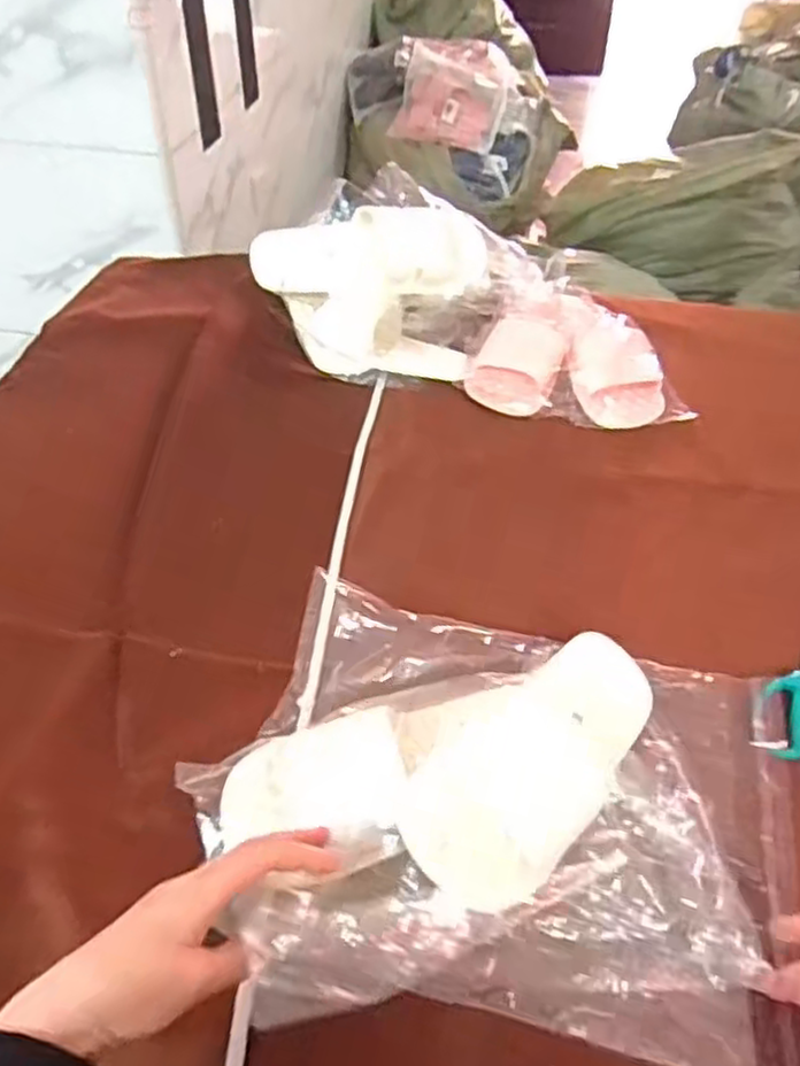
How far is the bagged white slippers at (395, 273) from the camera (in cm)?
94.9
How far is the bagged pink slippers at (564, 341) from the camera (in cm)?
92.5
